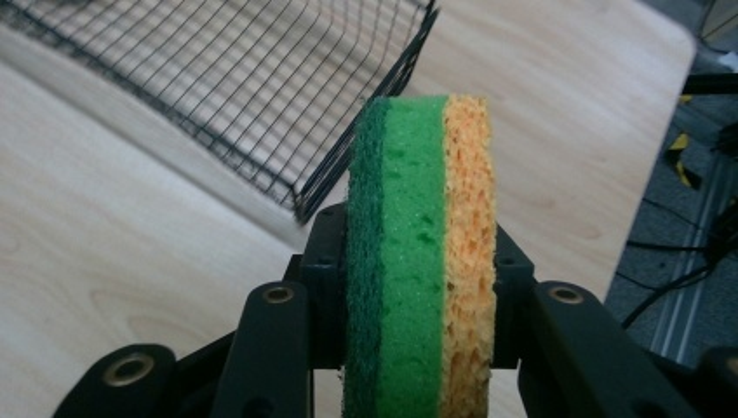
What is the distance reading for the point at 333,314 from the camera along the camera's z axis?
0.077 metres

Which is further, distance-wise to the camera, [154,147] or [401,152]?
[154,147]

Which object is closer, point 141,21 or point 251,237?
point 251,237

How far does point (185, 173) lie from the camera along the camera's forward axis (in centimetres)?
25.5

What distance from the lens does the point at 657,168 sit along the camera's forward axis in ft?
3.345

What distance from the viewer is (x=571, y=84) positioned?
32.2cm

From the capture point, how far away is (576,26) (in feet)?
1.118

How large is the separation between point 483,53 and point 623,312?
0.873 m

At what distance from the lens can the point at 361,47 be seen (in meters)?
0.301

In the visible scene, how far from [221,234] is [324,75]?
14.0cm

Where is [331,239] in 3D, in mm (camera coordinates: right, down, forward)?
(-9, 7, 89)

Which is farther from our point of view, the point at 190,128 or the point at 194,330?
the point at 190,128

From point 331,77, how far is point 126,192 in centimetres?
16.4

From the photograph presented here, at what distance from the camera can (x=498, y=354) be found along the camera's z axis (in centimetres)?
7.8

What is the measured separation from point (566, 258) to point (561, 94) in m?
0.140

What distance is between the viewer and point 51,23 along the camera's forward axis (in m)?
0.270

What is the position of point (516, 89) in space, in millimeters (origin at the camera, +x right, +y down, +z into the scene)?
(122, -98, 312)
